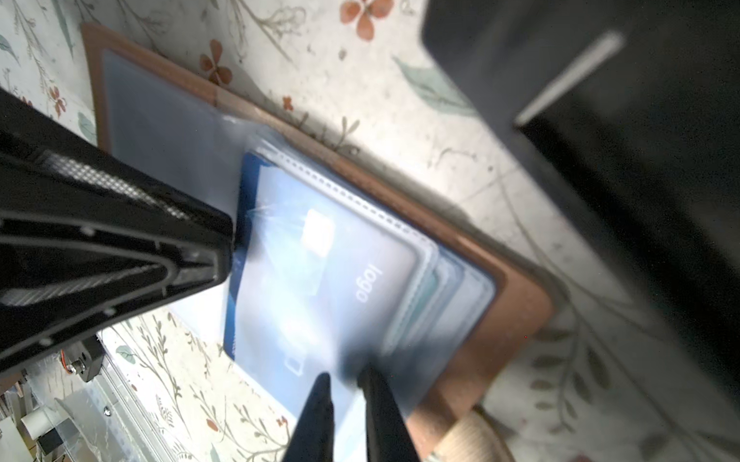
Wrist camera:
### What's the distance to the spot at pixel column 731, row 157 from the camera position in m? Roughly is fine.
The range from the camera to the spot at pixel column 731, row 157 is 0.05 meters.

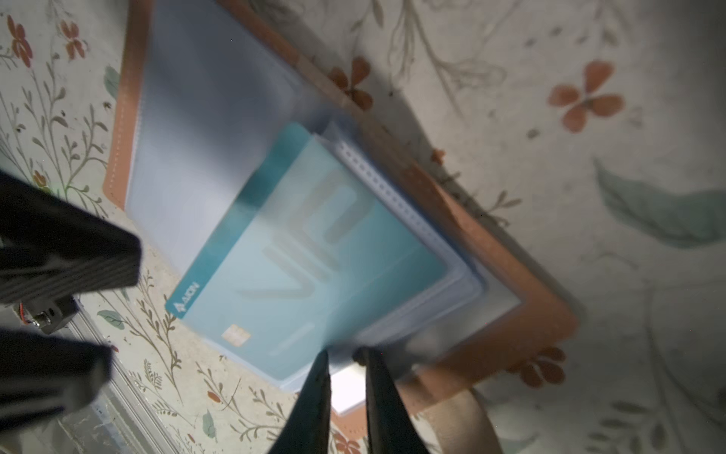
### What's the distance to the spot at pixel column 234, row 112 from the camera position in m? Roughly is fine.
The range from the camera to the spot at pixel column 234, row 112 is 0.08 meters.

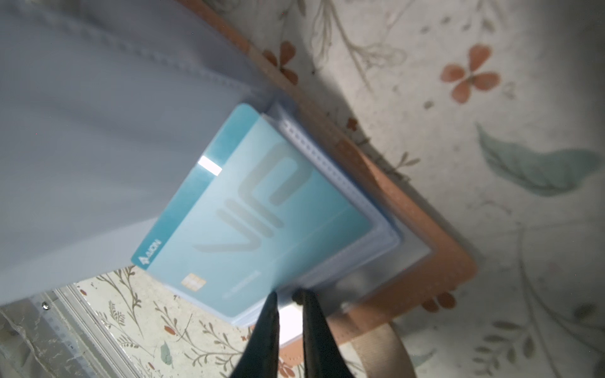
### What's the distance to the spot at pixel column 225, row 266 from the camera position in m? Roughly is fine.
The range from the camera to the spot at pixel column 225, row 266 is 0.08 meters.

